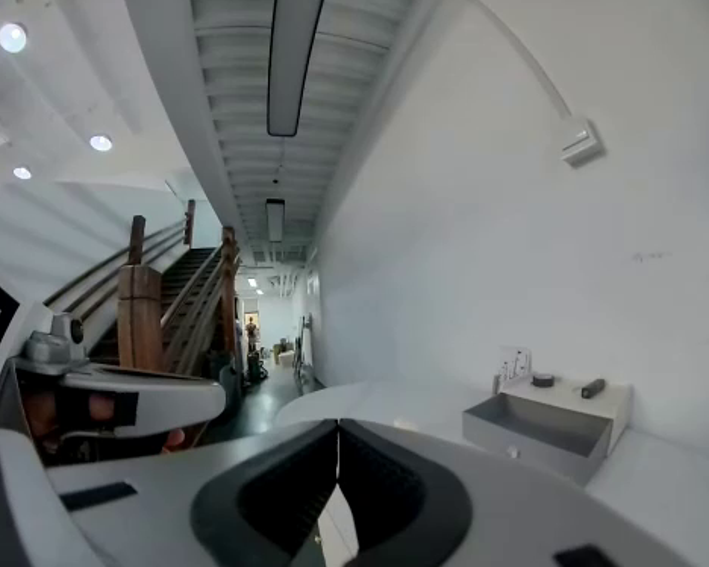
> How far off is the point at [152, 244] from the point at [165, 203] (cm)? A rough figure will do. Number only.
88
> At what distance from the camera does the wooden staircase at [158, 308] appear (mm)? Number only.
841
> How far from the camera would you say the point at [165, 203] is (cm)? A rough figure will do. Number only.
304
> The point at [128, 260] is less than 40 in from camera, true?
no
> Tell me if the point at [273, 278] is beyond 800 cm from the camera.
no
